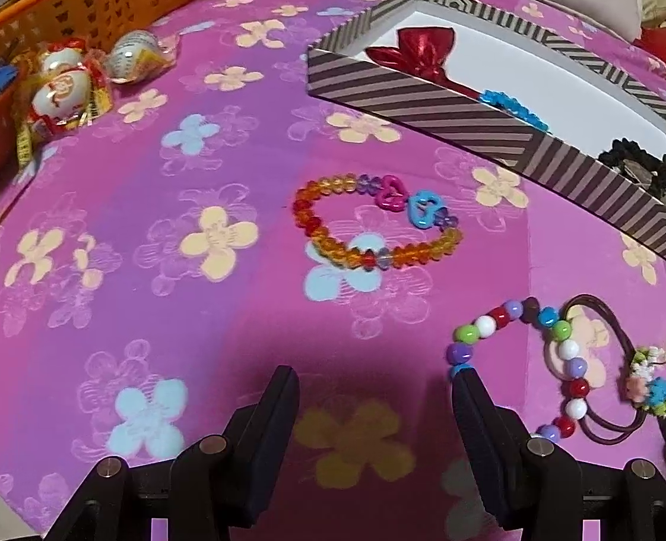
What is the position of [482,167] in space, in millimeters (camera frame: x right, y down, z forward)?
(89, -63, 202)

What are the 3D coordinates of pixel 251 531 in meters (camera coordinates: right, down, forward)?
(-0.033, 0.094, 0.107)

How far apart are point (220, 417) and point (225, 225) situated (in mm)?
91

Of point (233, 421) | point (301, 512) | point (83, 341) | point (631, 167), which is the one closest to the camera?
point (233, 421)

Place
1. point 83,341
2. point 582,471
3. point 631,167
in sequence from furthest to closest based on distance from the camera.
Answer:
1. point 631,167
2. point 83,341
3. point 582,471

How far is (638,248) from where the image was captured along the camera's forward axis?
0.18 m

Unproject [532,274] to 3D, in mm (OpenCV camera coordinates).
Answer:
(100, 1, 164)

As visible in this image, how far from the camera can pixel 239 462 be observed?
0.07 m

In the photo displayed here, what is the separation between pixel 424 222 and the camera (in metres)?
0.17

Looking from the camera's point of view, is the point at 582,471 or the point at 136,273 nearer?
the point at 582,471

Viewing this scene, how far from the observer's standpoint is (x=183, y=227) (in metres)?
0.17

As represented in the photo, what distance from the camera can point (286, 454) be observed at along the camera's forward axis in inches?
4.84

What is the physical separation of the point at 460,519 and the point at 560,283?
125mm

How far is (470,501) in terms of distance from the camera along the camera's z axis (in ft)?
0.37

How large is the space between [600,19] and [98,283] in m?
1.05

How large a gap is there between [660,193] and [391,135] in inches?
7.39

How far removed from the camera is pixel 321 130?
0.696 ft

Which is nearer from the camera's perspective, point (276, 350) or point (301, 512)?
point (301, 512)

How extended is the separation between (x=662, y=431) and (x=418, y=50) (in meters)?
0.29

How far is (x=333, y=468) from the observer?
0.12 metres

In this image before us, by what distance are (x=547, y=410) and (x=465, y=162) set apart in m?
0.15

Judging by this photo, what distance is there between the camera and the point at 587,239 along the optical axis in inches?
7.01

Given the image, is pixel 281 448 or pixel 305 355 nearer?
pixel 281 448
